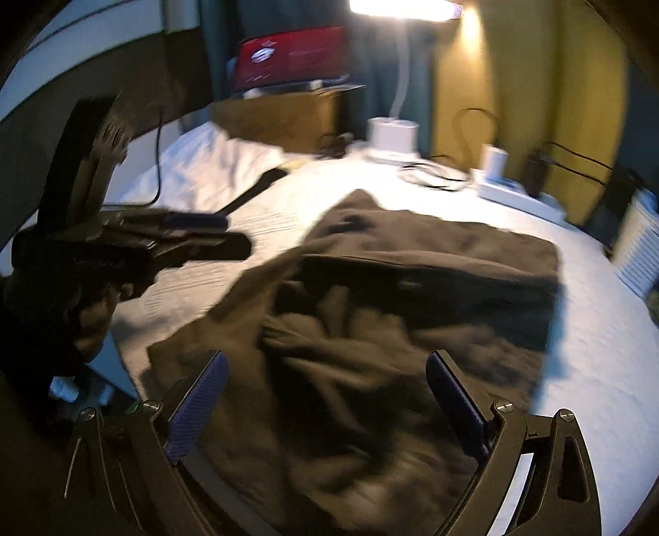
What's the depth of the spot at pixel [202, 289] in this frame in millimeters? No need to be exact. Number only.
237
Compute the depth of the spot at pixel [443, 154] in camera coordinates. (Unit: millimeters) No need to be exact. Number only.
433
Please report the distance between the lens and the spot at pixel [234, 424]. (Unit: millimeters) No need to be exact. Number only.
141
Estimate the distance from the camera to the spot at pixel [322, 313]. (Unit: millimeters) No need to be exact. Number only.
185
